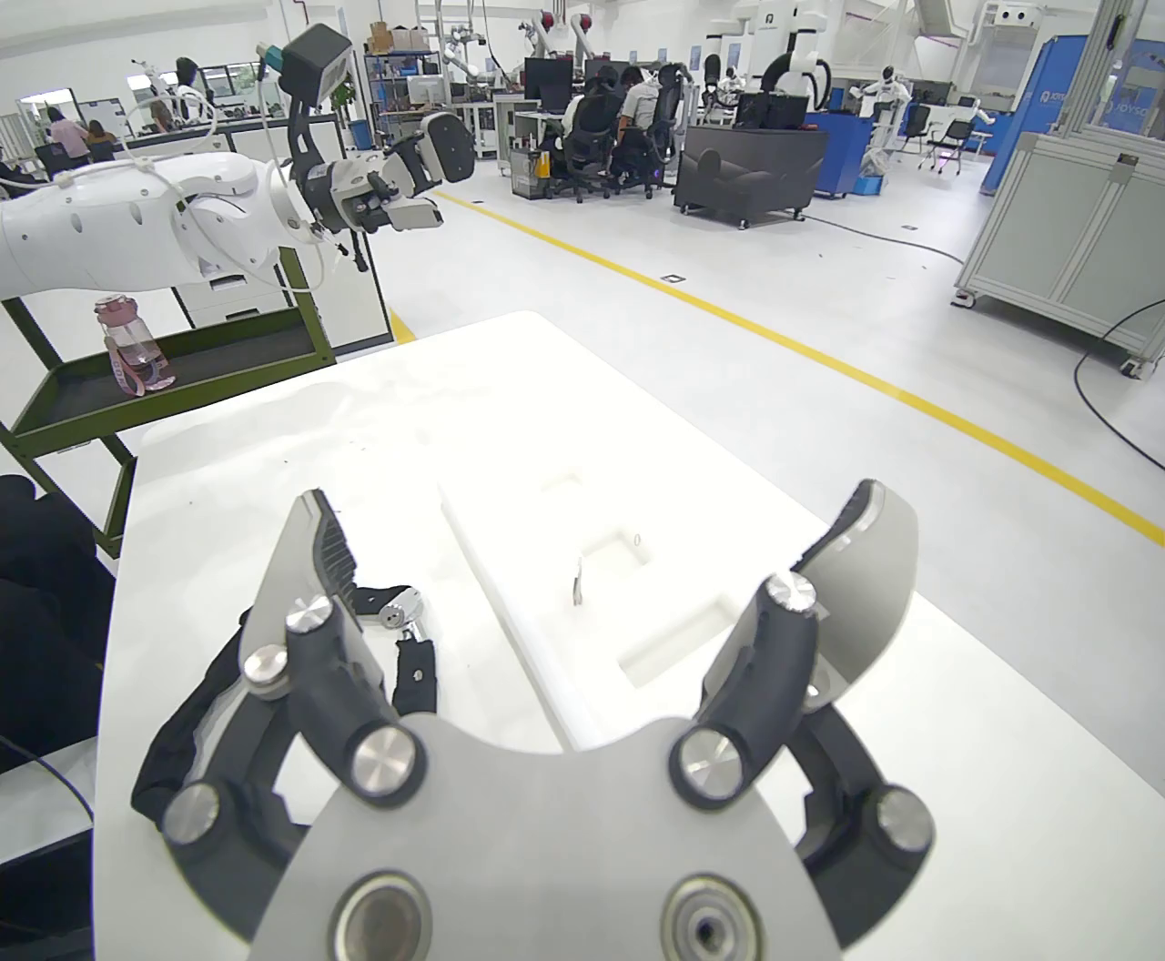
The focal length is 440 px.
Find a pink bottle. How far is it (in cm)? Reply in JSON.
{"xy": [130, 354], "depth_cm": 81.4}
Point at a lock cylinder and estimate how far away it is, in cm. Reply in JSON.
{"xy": [400, 612], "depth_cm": 35.4}
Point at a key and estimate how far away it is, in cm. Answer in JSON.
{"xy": [576, 586], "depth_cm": 33.0}
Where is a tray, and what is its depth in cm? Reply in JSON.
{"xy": [547, 656], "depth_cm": 29.2}
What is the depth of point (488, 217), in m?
3.382
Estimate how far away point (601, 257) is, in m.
2.717
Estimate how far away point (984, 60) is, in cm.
454.8
